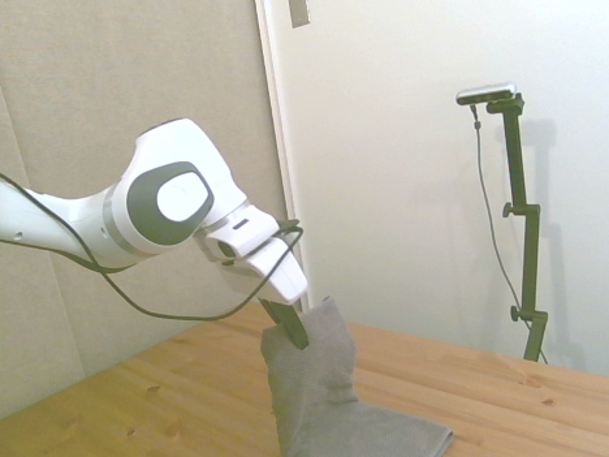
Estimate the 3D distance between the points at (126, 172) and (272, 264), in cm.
19.3
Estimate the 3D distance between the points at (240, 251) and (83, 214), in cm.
18.4
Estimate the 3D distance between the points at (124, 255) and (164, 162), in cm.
11.7
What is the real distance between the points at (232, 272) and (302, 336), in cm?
13.4
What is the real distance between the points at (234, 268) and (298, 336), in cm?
13.1
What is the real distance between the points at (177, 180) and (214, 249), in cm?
11.1
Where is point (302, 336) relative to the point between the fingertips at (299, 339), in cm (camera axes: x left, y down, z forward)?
-0.4, -0.5, -0.7
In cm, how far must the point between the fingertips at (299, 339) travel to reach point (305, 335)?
1.1
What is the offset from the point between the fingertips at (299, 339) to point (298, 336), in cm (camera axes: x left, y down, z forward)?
0.1, -0.6, -1.1
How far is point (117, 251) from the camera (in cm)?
58.6
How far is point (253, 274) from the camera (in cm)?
65.8
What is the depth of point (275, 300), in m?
0.693
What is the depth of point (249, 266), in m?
0.658
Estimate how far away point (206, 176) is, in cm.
61.8
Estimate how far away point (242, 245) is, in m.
0.601
